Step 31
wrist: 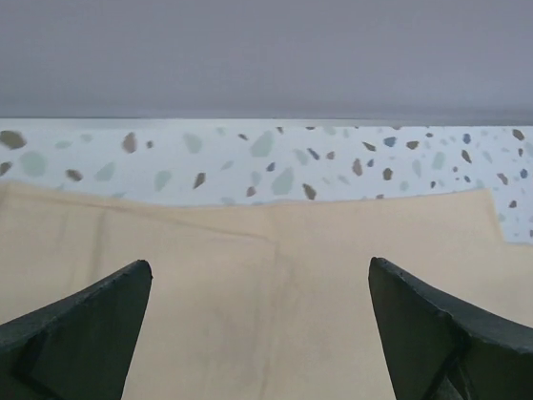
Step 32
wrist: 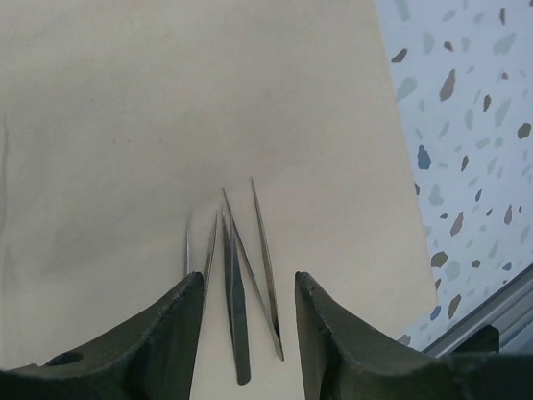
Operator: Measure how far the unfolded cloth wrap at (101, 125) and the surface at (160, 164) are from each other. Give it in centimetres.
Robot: The segment joining the unfolded cloth wrap at (101, 125) and the surface at (160, 164) has a length of 3.2 centimetres.
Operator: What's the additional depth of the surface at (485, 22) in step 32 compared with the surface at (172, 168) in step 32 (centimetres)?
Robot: From the camera, the surface at (485, 22) in step 32 is more distant than the surface at (172, 168) in step 32 by 7.7 centimetres.
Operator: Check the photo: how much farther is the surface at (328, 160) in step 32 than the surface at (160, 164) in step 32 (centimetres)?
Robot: The front-to-back separation from the surface at (160, 164) in step 32 back to the surface at (328, 160) in step 32 is 4.7 centimetres.
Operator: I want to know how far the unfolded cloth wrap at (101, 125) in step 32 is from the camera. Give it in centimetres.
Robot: Looking through the camera, the unfolded cloth wrap at (101, 125) in step 32 is about 17.0 centimetres away.
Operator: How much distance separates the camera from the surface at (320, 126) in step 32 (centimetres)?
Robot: The camera sees the surface at (320, 126) in step 32 at a depth of 22.5 centimetres.
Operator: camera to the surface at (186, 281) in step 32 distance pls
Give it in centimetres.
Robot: The camera sees the surface at (186, 281) in step 32 at a depth of 12.8 centimetres.
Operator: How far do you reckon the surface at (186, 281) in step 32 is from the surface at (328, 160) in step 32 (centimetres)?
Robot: The segment joining the surface at (186, 281) in step 32 and the surface at (328, 160) in step 32 has a length of 13.5 centimetres.
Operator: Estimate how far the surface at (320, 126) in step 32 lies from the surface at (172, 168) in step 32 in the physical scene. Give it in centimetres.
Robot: The Euclidean distance from the surface at (172, 168) in step 32 to the surface at (320, 126) in step 32 measures 9.1 centimetres.
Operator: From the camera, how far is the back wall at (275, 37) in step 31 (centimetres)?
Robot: Judging by eye, the back wall at (275, 37) in step 31 is 27.9 centimetres from the camera.
